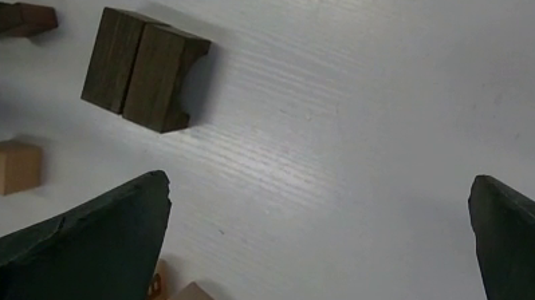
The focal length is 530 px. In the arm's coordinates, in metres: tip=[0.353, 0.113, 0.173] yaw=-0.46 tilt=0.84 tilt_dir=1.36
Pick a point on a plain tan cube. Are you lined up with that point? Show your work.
Plain tan cube: pixel (6, 168)
Going straight down, the gripper lands at: (402, 132)
Offset right in the picture ≈ -0.255 m
Offset up in the picture ≈ -0.028 m
Picture right, in the arm's axes = (cos(yaw), sin(yaw)) = (cos(-0.46), sin(-0.46)) = (0.896, -0.444)
Picture up, in the arm's axes = (-sin(yaw), cos(yaw)) = (0.444, 0.896)
Move = offset right · picture right + offset up · picture up = -0.255 · (0.896, -0.444) + (-0.028) · (0.444, 0.896) = (-0.241, 0.088) m
Target = tip + move = (0.353, 0.113) + (-0.241, 0.088) = (0.112, 0.201) m
Distance to move = √((-0.241)² + 0.088²) = 0.257 m
Lined up (within 0.02 m)? 0.257 ≥ 0.02, so no
